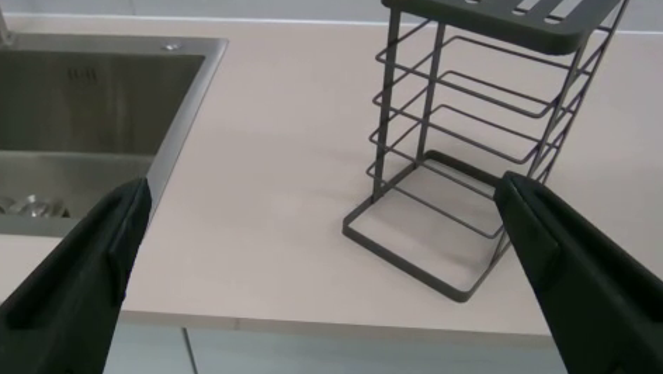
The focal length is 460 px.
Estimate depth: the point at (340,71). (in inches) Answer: approximately 21.5 inches
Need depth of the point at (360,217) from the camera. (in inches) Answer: approximately 14.1 inches
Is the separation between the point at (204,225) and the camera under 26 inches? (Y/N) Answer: Y
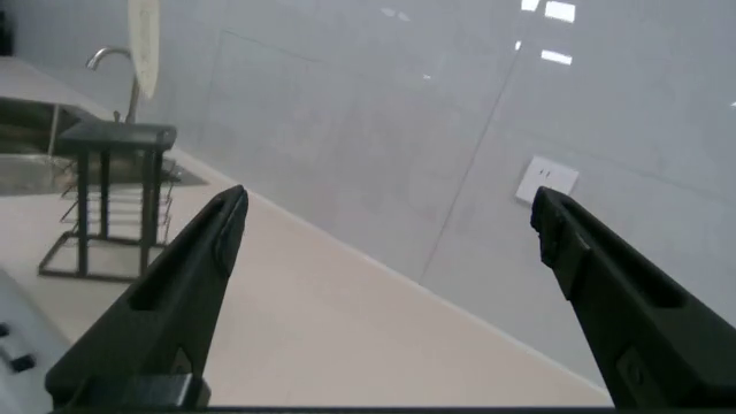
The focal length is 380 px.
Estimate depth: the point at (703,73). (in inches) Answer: approximately 19.5 inches
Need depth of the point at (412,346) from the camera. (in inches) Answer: approximately 22.3 inches
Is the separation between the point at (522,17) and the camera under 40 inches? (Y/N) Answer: Y
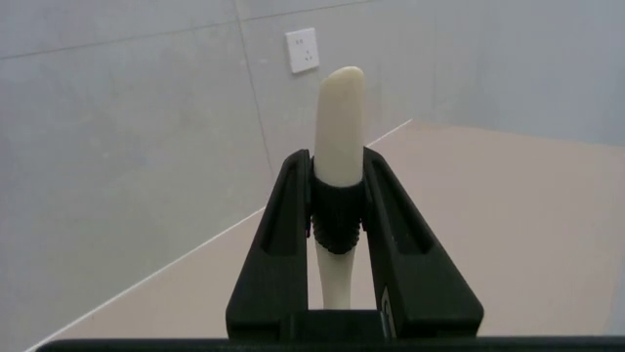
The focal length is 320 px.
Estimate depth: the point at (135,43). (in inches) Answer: approximately 16.5 inches
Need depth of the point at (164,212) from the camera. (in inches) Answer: approximately 19.7 inches
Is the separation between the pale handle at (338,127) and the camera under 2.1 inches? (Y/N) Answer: N
